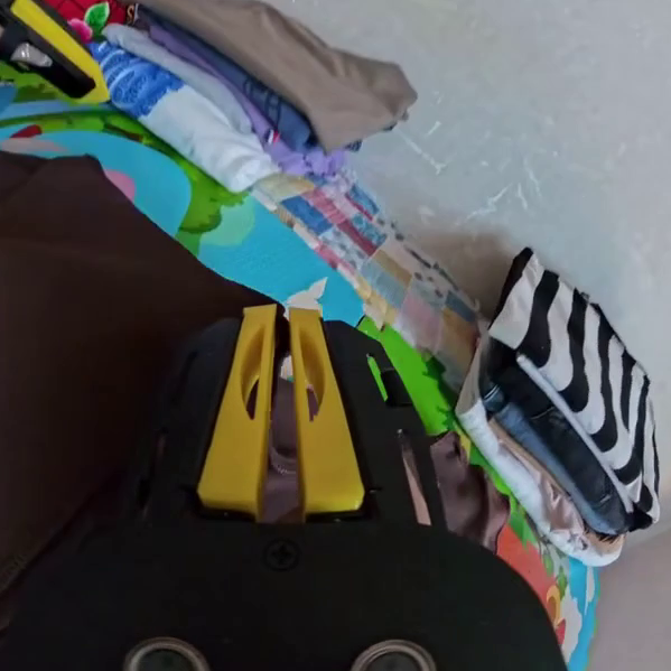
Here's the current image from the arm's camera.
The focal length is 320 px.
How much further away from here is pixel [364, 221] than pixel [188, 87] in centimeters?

approximately 32.5 centimetres

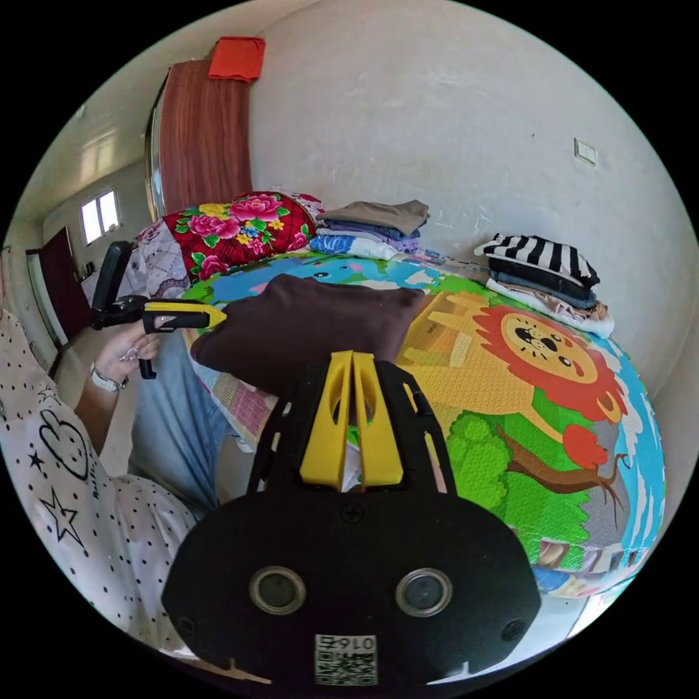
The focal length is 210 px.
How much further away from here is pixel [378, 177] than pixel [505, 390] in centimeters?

approximately 65.7 centimetres

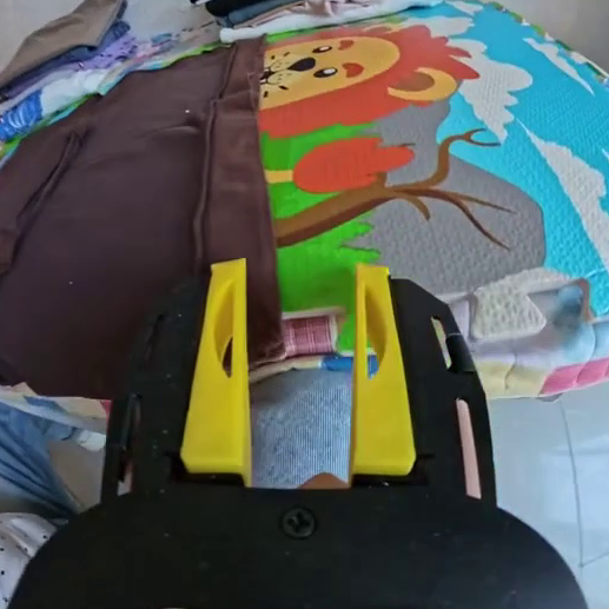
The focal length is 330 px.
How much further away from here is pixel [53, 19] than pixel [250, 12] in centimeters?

approximately 14.7 centimetres

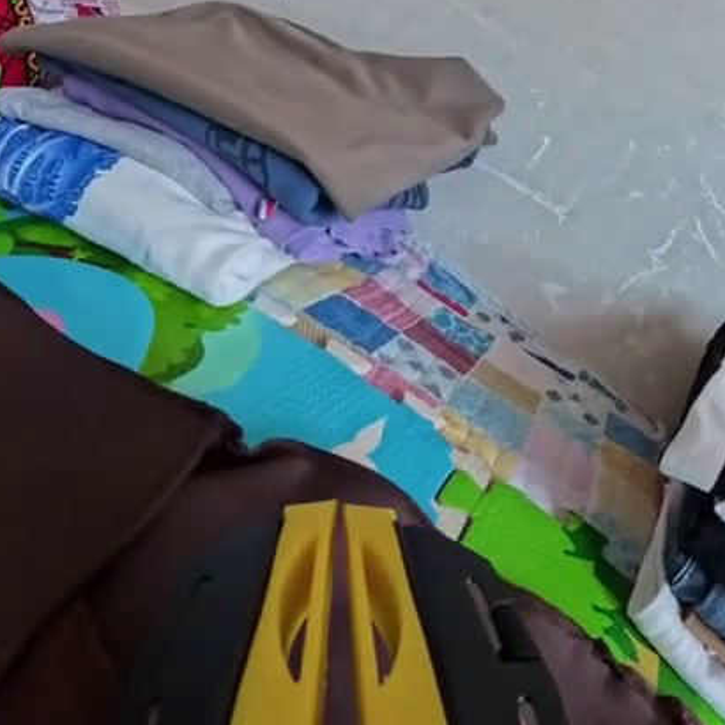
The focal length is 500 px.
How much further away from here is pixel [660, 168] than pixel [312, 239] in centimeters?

approximately 9.5 centimetres

